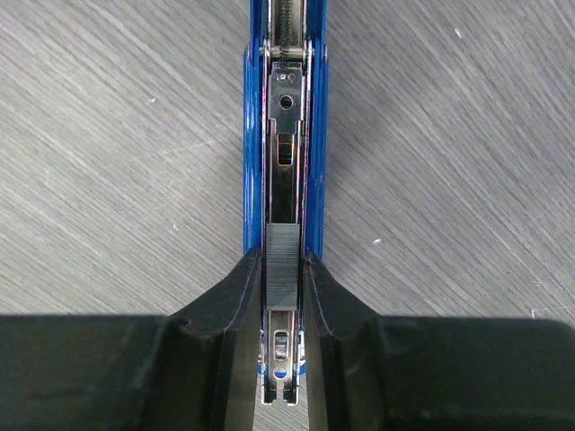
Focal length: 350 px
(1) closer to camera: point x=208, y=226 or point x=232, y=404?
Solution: point x=232, y=404
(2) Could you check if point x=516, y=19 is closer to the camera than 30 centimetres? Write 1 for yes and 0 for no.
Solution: 1
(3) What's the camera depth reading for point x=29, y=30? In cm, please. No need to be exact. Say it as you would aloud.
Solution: thirteen centimetres
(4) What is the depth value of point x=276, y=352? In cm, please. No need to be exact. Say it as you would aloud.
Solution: fourteen centimetres
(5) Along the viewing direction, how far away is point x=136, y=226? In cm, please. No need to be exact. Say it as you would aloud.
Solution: fifteen centimetres
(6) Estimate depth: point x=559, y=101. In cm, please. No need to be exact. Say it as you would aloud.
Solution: fifteen centimetres
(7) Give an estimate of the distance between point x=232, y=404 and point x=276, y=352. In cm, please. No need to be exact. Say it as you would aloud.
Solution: seven centimetres
